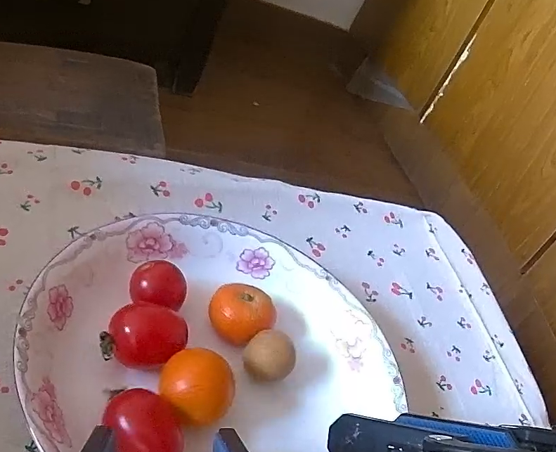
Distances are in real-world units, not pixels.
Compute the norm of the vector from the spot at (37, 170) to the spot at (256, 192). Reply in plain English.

As the crow flies, the spot at (37, 170) to the spot at (256, 192) is 149 millimeters.

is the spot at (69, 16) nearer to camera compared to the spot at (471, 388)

no

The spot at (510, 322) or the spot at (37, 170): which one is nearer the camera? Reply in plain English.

The spot at (510, 322) and the spot at (37, 170) differ in depth, and the closer of them is the spot at (37, 170).

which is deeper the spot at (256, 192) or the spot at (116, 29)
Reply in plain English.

Between the spot at (256, 192) and the spot at (116, 29), the greater distance from the camera belongs to the spot at (116, 29).

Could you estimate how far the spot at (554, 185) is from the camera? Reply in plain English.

From the look of it, the spot at (554, 185) is 773 millimeters from the camera.

